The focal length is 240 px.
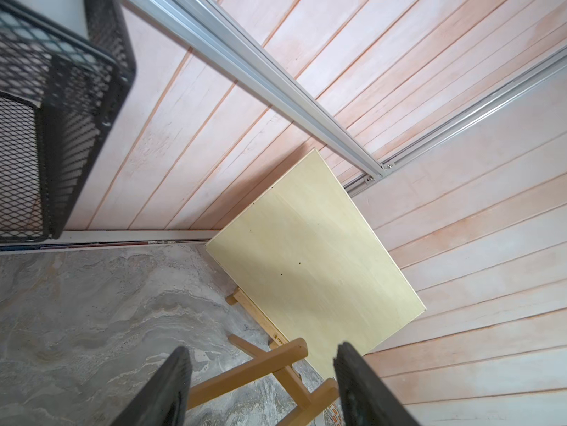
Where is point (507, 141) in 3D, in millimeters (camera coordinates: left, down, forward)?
(-519, -156, 606)

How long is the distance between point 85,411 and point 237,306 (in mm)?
304

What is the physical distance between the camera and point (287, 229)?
1.573ft

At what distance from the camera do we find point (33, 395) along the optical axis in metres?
0.253

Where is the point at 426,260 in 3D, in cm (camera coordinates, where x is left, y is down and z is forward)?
(-38.2, 12.1, 67.7)

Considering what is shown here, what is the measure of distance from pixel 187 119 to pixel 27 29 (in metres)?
0.242

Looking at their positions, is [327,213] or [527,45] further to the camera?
[527,45]

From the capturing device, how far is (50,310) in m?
0.297

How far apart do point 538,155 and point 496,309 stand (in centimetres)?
34.1

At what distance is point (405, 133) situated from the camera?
2.087 ft

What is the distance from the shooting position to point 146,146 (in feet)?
0.971

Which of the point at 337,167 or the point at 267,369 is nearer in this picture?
the point at 267,369

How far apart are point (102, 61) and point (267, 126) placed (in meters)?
0.316

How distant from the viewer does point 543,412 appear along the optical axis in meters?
0.561

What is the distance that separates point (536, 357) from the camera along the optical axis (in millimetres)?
570

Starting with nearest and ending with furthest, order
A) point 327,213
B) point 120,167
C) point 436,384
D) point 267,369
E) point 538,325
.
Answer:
1. point 267,369
2. point 120,167
3. point 327,213
4. point 538,325
5. point 436,384

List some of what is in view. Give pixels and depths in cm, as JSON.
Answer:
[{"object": "easel", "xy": [262, 369], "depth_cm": 28.2}]

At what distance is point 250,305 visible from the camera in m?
0.504
